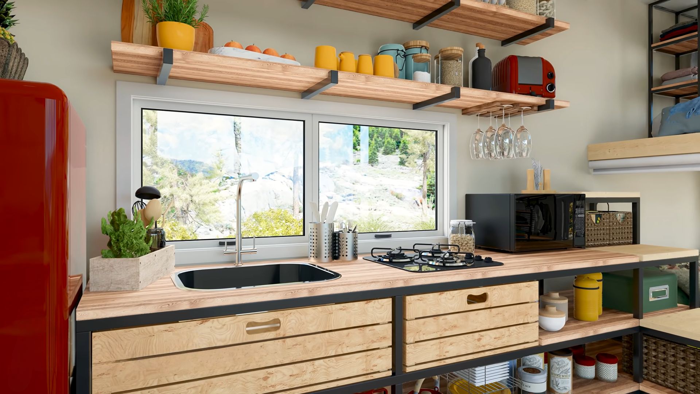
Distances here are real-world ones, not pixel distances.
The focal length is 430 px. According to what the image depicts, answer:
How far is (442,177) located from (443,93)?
593 mm

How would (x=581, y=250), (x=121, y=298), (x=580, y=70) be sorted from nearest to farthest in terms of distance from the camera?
(x=121, y=298) < (x=581, y=250) < (x=580, y=70)

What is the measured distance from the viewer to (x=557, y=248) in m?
2.51

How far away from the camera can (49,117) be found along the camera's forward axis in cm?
113

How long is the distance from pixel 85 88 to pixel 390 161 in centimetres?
161

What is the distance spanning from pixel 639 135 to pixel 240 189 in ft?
11.0

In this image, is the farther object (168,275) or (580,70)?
(580,70)

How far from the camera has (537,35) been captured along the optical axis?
8.80 feet

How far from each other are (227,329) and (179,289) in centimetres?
24

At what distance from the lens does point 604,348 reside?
3066 millimetres

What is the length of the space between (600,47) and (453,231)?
212cm

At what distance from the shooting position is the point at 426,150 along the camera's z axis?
273cm

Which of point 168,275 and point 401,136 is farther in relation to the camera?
point 401,136

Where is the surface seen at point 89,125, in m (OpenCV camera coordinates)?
(-1.12, -0.31, 1.85)

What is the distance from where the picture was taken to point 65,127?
1.17 m

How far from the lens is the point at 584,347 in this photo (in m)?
2.96

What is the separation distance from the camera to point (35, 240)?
3.65ft

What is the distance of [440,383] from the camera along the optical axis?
8.25 feet

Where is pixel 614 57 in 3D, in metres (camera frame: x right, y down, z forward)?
(2.09, -1.10, 3.41)

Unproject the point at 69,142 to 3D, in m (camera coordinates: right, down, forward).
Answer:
(-0.79, -0.15, 1.22)

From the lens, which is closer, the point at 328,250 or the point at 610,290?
the point at 328,250

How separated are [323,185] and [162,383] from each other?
4.37 ft

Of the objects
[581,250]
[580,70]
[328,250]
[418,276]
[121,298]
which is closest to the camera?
[121,298]
